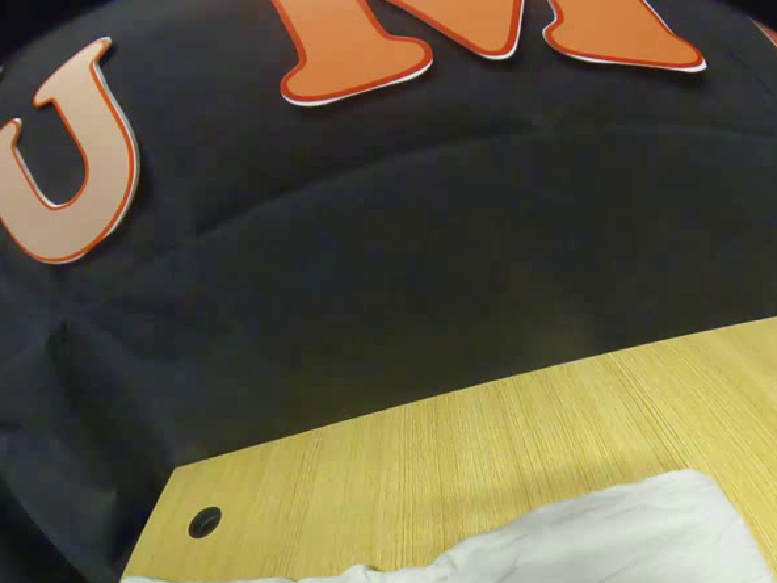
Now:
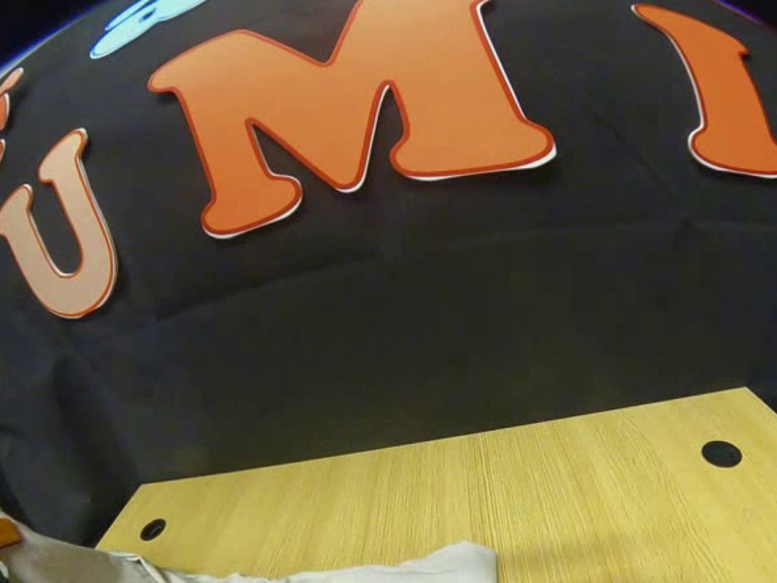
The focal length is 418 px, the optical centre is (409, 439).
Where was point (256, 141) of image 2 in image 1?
[368, 4]
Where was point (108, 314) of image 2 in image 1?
[123, 241]
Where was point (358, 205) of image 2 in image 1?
[506, 74]
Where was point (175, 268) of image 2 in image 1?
[228, 160]
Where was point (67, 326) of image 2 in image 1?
[62, 274]
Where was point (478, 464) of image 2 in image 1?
[629, 390]
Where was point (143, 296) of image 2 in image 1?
[177, 205]
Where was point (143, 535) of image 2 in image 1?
[193, 530]
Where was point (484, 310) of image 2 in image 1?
[642, 207]
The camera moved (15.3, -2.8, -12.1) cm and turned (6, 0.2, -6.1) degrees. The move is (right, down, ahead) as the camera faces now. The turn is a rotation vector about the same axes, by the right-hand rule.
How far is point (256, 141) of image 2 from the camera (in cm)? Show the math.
Same point in image 1: (368, 4)
Lens distortion: too large to triangulate
Depth by eye: about 28.3 cm
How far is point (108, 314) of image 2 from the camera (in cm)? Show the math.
Same point in image 1: (123, 241)
Lens distortion: too large to triangulate
Depth by eye: about 44.7 cm
